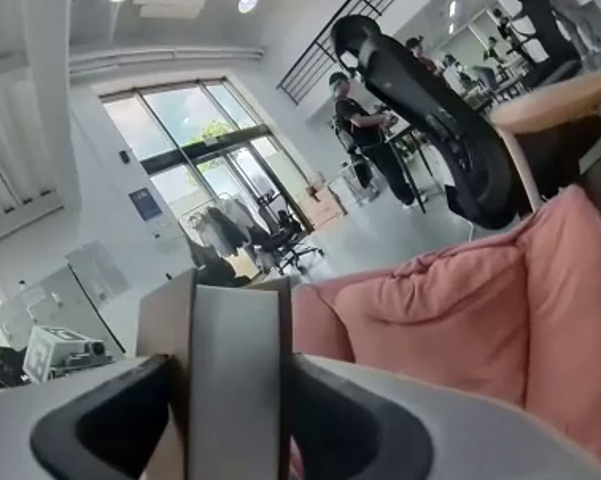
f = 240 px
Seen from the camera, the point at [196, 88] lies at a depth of 4650 mm.
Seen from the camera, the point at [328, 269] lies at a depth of 2597 mm.
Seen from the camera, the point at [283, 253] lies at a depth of 3614 mm.
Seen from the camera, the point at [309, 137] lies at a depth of 6099 mm.
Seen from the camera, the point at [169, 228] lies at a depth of 2927 mm.
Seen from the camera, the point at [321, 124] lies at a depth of 6796 mm.
